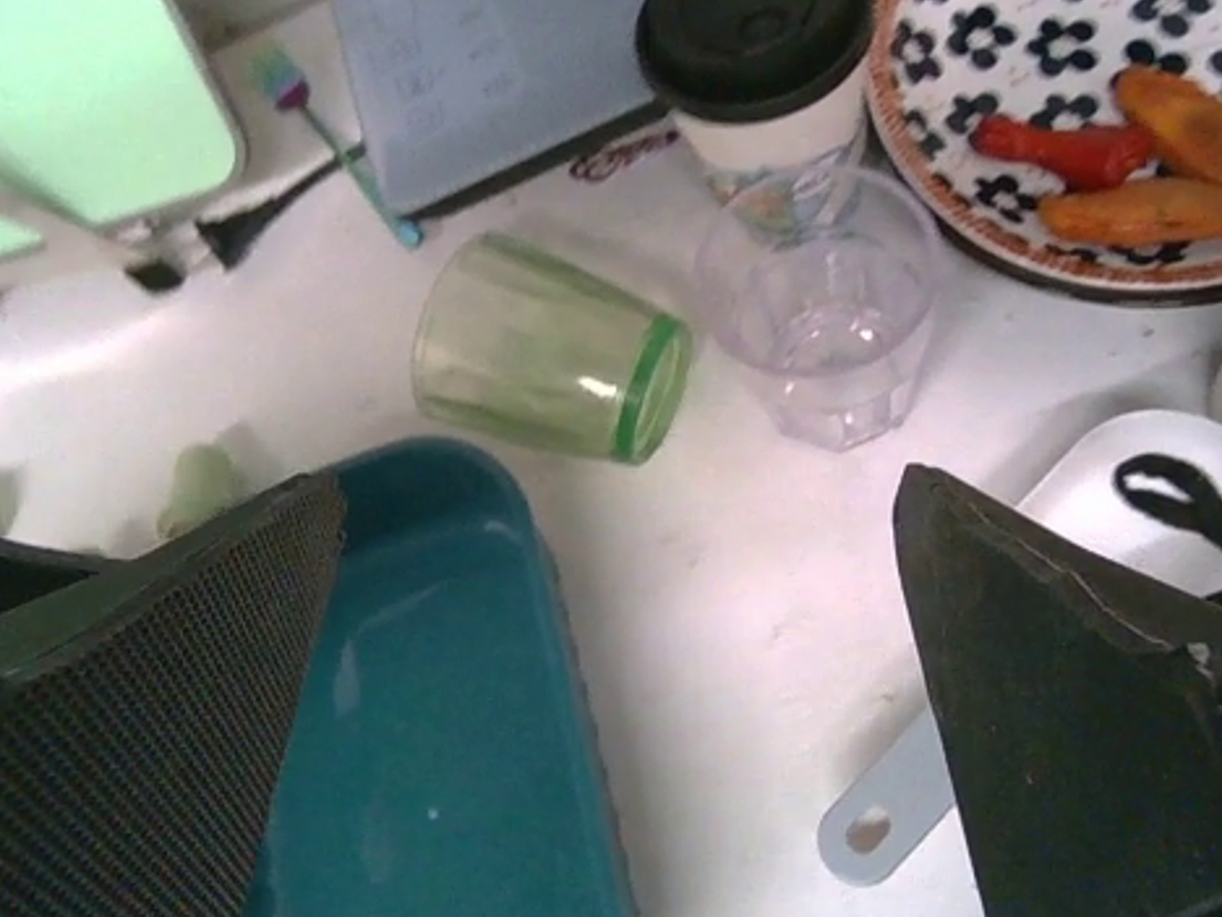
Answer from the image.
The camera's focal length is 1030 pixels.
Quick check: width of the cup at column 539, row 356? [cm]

7.3 centimeters

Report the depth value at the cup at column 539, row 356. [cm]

40.1 centimeters

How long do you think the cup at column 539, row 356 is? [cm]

10.9 centimeters

